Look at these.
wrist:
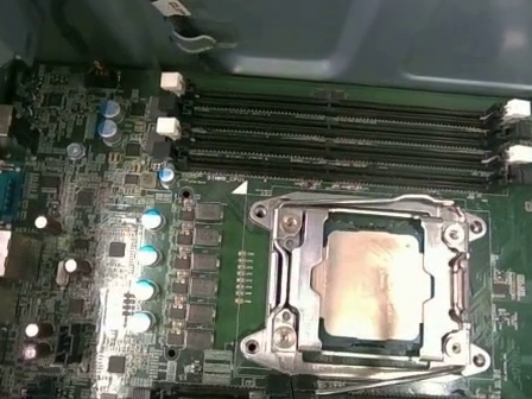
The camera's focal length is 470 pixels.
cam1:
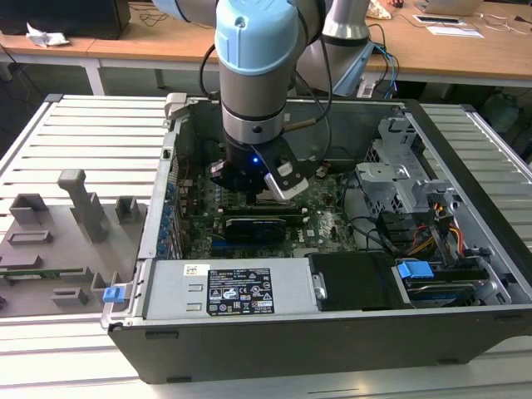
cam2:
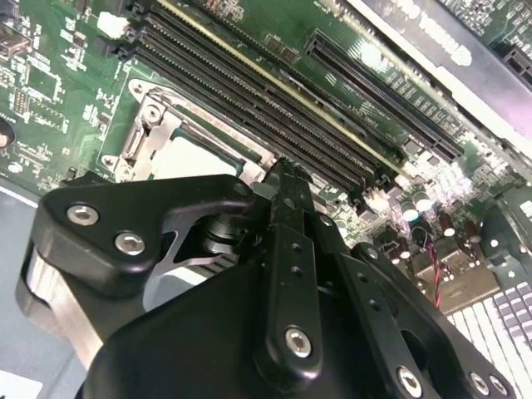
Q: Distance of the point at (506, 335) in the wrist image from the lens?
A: About 8 inches.
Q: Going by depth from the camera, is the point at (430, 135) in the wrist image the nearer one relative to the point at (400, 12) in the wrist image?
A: No.
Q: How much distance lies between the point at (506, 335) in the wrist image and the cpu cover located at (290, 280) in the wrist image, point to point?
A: About 4 inches.
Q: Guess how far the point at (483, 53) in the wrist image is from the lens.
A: About 8 inches.
